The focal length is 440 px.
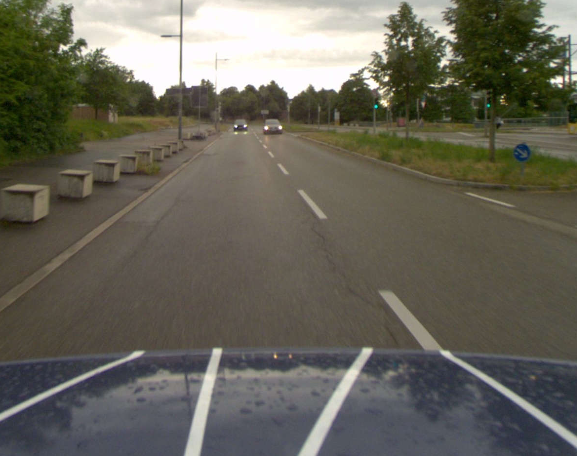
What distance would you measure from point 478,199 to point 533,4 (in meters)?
6.97

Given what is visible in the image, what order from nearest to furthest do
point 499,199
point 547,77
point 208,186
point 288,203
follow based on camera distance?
point 288,203 < point 499,199 < point 208,186 < point 547,77

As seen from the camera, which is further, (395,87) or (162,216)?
(395,87)

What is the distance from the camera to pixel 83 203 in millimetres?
7939

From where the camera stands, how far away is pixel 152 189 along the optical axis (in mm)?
10562

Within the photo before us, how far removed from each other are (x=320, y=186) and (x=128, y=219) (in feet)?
17.8

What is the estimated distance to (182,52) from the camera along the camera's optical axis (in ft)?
73.4

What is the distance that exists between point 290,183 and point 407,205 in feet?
12.0

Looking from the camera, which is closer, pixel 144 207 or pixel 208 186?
pixel 144 207

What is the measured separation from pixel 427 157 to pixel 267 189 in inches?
298

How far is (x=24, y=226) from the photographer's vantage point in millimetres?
5950

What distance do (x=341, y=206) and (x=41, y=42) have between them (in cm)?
1196

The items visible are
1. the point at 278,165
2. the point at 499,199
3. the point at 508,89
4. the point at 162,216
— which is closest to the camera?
the point at 162,216

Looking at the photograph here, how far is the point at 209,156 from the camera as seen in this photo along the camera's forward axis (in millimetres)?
20407

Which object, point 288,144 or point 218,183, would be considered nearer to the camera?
point 218,183

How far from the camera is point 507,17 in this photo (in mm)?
12062

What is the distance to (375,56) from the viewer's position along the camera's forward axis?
68.8 feet

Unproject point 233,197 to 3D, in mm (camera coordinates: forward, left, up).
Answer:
(9928, 1270, 672)

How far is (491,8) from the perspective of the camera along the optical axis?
41.9ft

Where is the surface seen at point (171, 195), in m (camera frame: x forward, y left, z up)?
(9.99, 2.73, 0.73)

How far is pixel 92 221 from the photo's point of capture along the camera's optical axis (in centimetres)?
714

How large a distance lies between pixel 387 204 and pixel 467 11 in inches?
277

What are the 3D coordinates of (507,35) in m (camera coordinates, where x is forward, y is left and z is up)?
(12.43, -5.94, 5.31)
